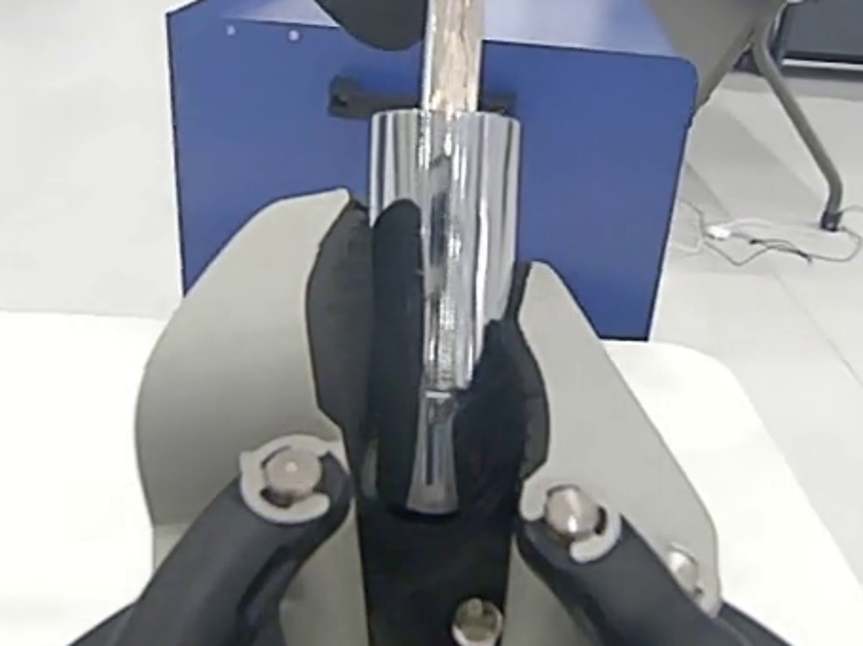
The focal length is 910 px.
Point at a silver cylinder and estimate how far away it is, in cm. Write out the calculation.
Location: (452, 167)
Opposite edges: (444, 112), (444, 510)
Apparent size = 510 - 112 = 398 px
Real size ≈ 5.0 cm
Depth = focal length × real size / apparent size = 910 × 5.0 / 398 = 11.4 cm
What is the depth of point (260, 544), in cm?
8.5
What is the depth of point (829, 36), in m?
4.20
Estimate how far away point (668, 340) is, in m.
2.02
